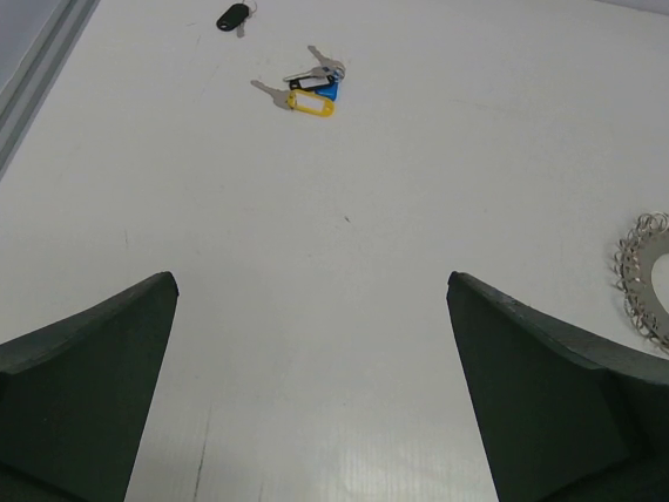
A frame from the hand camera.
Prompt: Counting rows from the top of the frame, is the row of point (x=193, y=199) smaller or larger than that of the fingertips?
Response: smaller

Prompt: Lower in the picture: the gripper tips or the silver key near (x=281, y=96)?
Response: the gripper tips

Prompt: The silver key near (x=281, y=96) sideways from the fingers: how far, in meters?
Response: 0.034 to the left

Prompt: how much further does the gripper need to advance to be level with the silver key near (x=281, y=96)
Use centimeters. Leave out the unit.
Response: 31.6

